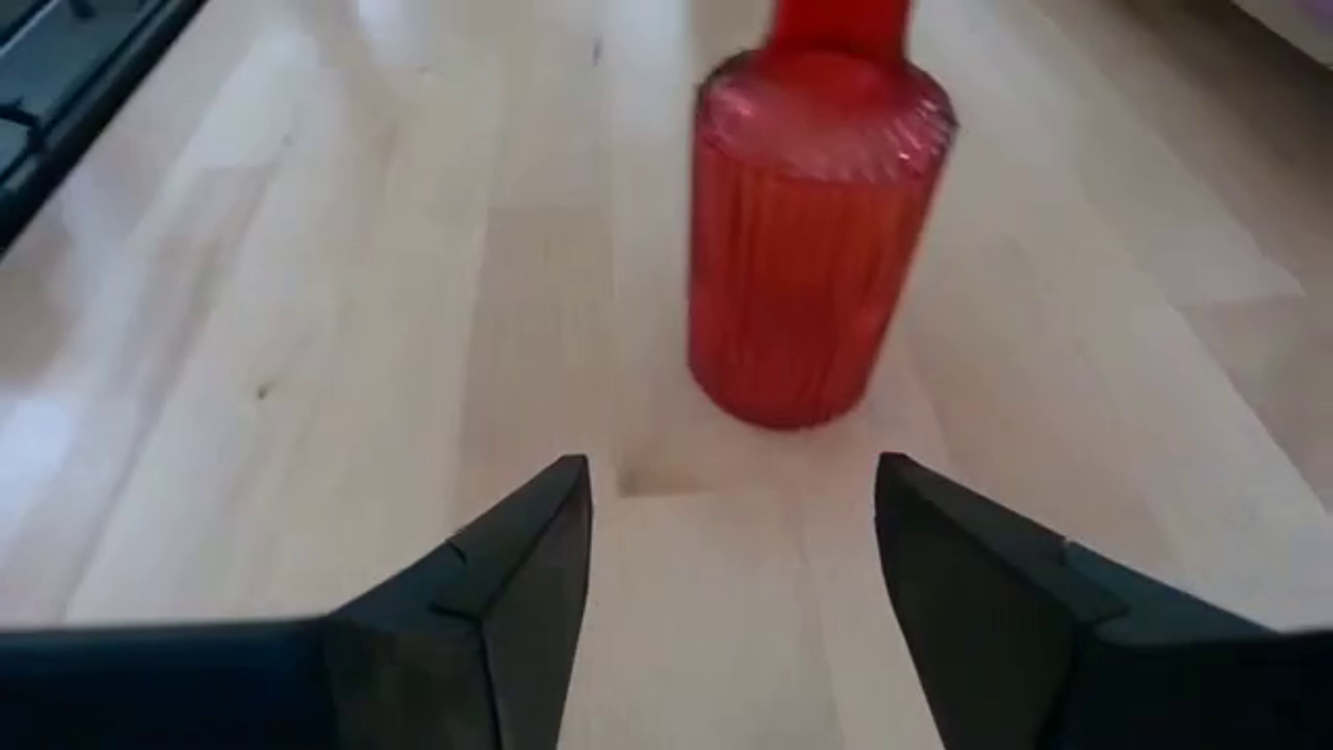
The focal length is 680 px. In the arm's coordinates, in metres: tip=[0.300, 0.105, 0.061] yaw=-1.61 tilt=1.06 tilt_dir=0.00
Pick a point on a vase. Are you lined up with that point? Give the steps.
Vase: at (819, 230)
Where the gripper would land if it went straight down: (732, 637)
Error right in the picture ≈ 0.021 m
Error up in the picture ≈ 0.065 m
Picture right, in the arm's axes = (cos(yaw), sin(yaw)) = (cos(-1.61), sin(-1.61)) = (-0.039, -0.999)
Picture up, in the arm's axes = (-sin(yaw), cos(yaw)) = (0.999, -0.039)
Move = error right × picture right + error up × picture up = 0.021 × (-0.039, -0.999) + 0.065 × (0.999, -0.039) = (0.064, -0.024) m
Target = tip + move = (0.300, 0.105) + (0.064, -0.024) = (0.364, 0.081) m
Length of the move = √(0.064² + (-0.024)²) = 0.068 m
Lined up (within 0.02 m)? 0.068 ≥ 0.02, so no
